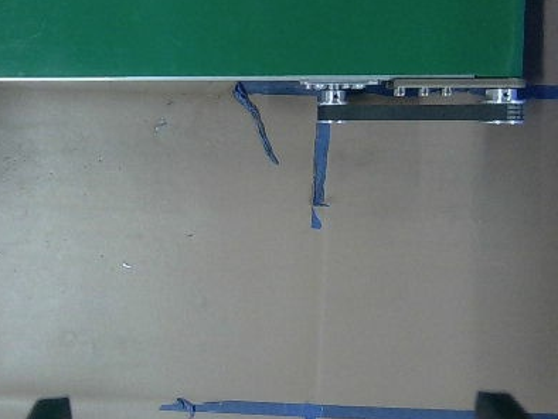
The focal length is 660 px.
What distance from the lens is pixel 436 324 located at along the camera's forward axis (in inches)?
19.62

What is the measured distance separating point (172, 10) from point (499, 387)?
1.167 feet

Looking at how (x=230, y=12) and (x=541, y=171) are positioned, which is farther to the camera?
(x=541, y=171)

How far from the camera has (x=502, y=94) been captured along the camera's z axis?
15.95 inches

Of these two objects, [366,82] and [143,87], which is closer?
[366,82]

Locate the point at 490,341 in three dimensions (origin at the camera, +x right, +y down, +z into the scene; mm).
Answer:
(153, 96, 501)

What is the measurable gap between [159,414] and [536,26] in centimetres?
39.2

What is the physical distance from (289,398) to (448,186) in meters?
0.195

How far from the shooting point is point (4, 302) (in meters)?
0.484

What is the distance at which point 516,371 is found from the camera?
50.5 centimetres

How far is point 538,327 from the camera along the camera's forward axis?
0.501 m

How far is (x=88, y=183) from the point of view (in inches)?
18.69

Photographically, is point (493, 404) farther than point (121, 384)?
No

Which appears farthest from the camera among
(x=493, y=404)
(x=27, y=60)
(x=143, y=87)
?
(x=143, y=87)

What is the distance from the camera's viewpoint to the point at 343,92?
42.2cm

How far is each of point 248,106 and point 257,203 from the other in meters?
0.070

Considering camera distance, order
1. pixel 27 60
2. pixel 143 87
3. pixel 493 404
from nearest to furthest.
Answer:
1. pixel 493 404
2. pixel 27 60
3. pixel 143 87

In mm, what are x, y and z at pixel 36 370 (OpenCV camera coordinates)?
(-184, 122, 492)

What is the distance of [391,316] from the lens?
1.628 feet

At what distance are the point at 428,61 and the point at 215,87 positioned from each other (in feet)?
0.495

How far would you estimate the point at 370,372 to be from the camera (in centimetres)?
50.1

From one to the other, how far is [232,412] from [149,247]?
139mm

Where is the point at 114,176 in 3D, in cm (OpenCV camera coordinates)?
(-12.1, -2.4, 47.5)
